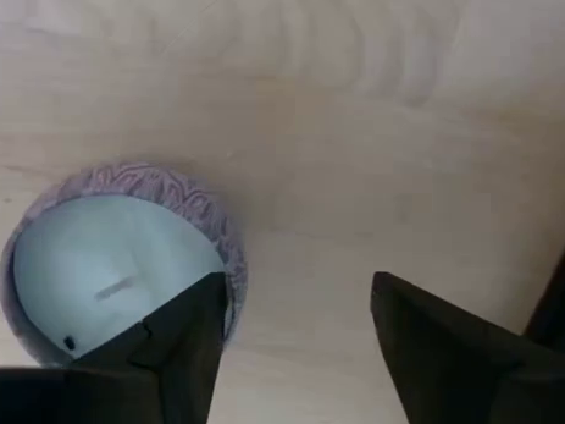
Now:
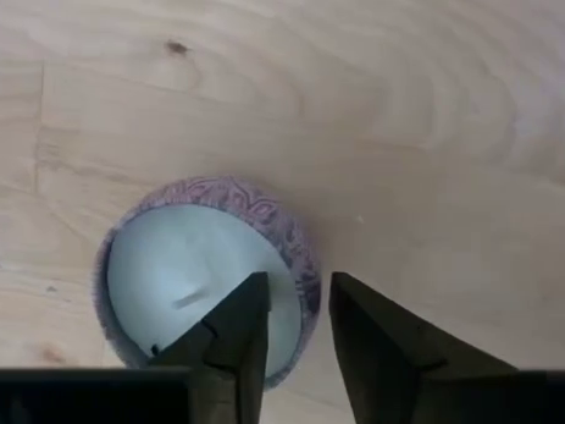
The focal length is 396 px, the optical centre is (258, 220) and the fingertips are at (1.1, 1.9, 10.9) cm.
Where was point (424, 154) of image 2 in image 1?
[283, 85]
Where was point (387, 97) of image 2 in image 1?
[244, 23]
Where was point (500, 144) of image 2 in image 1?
[350, 69]
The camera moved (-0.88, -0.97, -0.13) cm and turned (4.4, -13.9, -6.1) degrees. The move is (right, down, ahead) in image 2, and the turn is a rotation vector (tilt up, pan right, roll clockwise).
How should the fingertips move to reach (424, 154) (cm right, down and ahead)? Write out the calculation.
In image 1: (283, 85)
Lens distortion: small
Without the rotation = (283, 85) rotated by (-4.4, 13.9, 6.1) degrees = (394, 121)
Disparity in y = 121 − 154 = -33 px
Pixels from centre = 121 − 220 = -99 px
Depth = (focal length × move down − pixels from centre × move ahead) / disparity = (396 × (-0.97) − (-99) × (-0.13)) / (-33) = (-384.12 − 12.87) / (-33) = -396.99 / (-33) = 12.0 cm
Right of the camera = (x − centre x) × depth / focal length = (424 − 258) × 12.0 / 396 = 5.0 cm
Down from the camera = (y − centre y) × depth / focal length = (154 − 220) × 12.0 / 396 = -2.0 cm
From the fingertips = (right, down, depth) − fingertips = (5.0, -2.0, 12.0) − (1.1, 1.9, 10.9) = (3.9, -3.9, 1.1) cm
Would the fingertips close on that exact spot? no
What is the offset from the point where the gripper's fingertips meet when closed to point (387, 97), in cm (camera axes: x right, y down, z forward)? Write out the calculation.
In image 1: (244, 23)
Lens distortion: small
Without the rotation = (244, 23) rotated by (-4.4, 13.9, 6.1) degrees = (359, 60)
Disparity in y = 60 − 97 = -37 px
Pixels from centre = 60 − 220 = -160 px
Depth = (focal length × move down − pixels from centre × move ahead) / disparity = (396 × (-0.97) − (-160) × (-0.13)) / (-37) = (-384.12 − 20.8) / (-37) = -404.92 / (-37) = 10.9 cm
Right of the camera = (x − centre x) × depth / focal length = (387 − 258) × 10.9 / 396 = 3.6 cm
Down from the camera = (y − centre y) × depth / focal length = (97 − 220) × 10.9 / 396 = -3.4 cm
From the fingertips = (right, down, depth) − fingertips = (3.6, -3.4, 10.9) − (1.1, 1.9, 10.9) = (2.5, -5.3, 0.0) cm
Would the fingertips close on that exact spot? no
